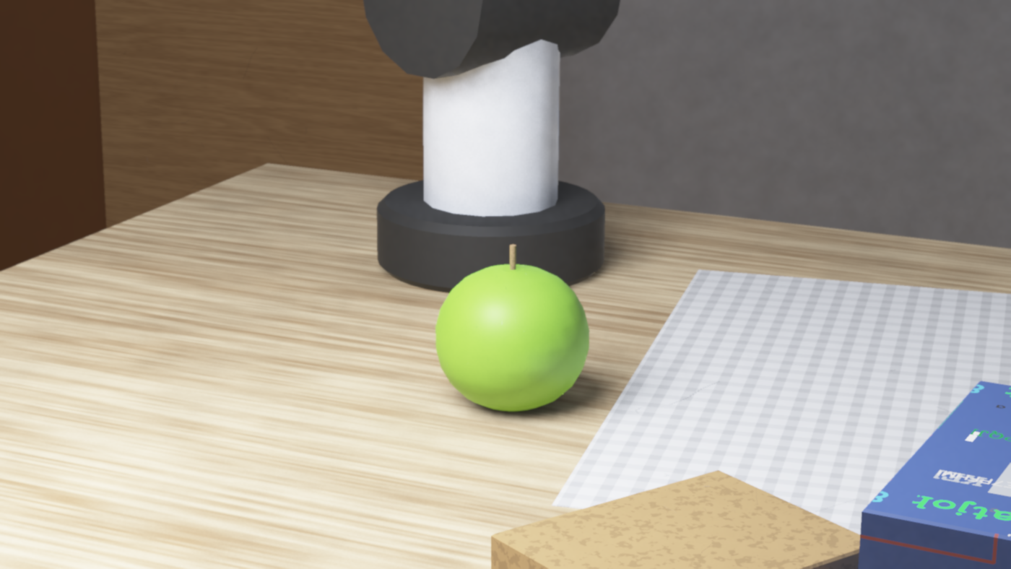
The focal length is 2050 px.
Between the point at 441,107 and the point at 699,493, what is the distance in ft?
1.239

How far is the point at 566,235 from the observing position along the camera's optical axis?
3.303ft

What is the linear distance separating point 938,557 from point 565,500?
8.64 inches

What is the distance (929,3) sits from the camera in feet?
10.281

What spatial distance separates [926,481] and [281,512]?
25.8 centimetres

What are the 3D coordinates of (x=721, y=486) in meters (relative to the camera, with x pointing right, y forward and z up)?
(0.072, 0.687, -0.068)

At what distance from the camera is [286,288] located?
101.5 centimetres

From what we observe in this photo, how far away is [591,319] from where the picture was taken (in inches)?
38.18

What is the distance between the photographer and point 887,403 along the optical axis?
0.860m

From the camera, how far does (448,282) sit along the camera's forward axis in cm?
100.3

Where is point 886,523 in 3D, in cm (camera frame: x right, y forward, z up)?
(10.5, 56.5, -6.6)

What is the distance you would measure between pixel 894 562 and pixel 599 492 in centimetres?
21.0

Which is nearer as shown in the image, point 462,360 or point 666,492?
point 666,492

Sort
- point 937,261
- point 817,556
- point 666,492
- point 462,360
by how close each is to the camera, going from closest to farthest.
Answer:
point 817,556, point 666,492, point 462,360, point 937,261

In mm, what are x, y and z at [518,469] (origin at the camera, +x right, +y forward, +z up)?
(5, 786, -71)

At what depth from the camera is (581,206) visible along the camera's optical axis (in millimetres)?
1034

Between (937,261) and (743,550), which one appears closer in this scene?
(743,550)

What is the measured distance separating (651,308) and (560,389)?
163mm

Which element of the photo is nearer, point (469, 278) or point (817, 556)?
point (817, 556)

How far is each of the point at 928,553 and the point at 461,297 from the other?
30.9 cm

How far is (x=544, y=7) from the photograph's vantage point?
3.230ft

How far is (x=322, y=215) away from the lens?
115.1 centimetres

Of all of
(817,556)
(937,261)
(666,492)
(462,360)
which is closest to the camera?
(817,556)
